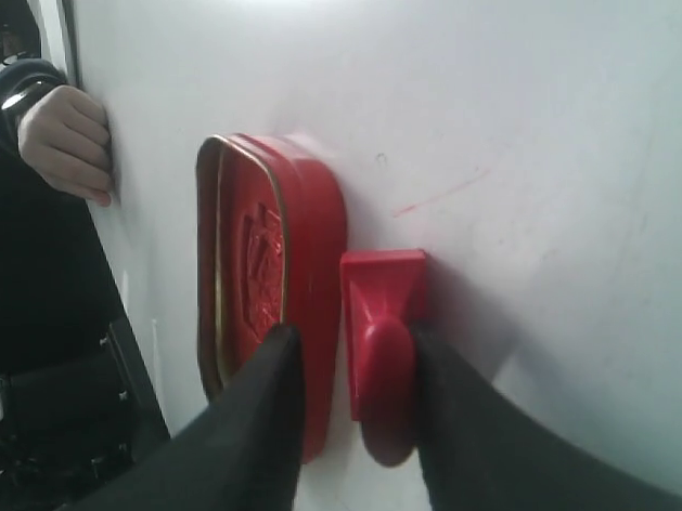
* **distance from camera to the spot at pixel [116, 121]:** 45.4 cm.
* **d(the spot at pixel [368, 436], the spot at pixel [502, 37]):** 8.8 cm.
* **distance from camera to the spot at pixel [368, 436]:** 10.9 cm.
